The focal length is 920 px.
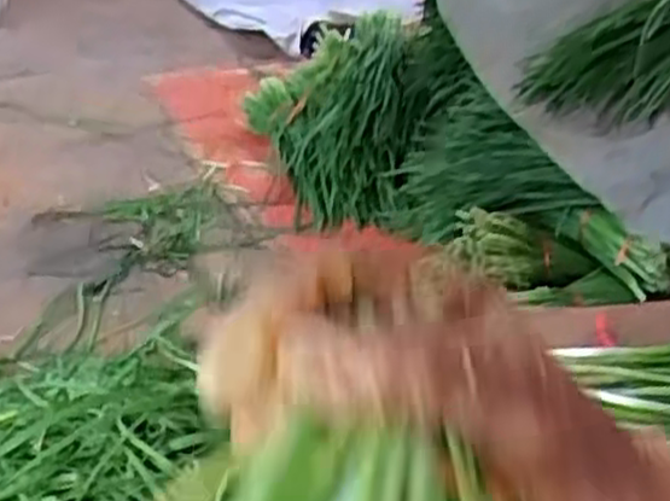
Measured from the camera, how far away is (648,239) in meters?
1.131

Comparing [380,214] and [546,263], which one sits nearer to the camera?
[546,263]

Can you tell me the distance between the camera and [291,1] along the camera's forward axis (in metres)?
2.460

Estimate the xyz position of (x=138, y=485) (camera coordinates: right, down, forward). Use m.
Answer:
(-0.160, 0.192, 0.759)

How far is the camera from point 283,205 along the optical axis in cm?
153.5

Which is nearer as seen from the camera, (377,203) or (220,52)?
(377,203)

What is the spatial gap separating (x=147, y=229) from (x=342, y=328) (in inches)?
50.70

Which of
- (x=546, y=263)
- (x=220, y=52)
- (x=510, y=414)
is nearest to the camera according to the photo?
(x=510, y=414)

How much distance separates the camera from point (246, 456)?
0.696 ft

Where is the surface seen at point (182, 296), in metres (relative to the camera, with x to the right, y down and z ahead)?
(-0.209, 0.063, 1.286)

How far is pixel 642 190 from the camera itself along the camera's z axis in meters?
1.158

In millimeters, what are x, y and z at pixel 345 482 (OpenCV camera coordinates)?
(2, 52, 206)

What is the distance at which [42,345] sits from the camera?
120.2cm

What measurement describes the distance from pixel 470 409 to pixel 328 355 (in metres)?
0.034

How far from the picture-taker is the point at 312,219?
1.499 m

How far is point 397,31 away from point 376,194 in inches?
14.58

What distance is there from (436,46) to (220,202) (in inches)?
17.20

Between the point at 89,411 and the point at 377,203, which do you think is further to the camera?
the point at 377,203

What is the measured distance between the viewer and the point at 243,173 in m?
1.659

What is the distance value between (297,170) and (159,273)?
1.053ft

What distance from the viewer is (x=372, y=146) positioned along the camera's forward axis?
4.804 feet

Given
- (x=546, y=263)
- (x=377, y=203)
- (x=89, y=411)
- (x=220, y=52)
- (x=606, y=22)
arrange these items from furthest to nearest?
(x=220, y=52), (x=377, y=203), (x=606, y=22), (x=546, y=263), (x=89, y=411)

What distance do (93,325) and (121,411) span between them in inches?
18.36
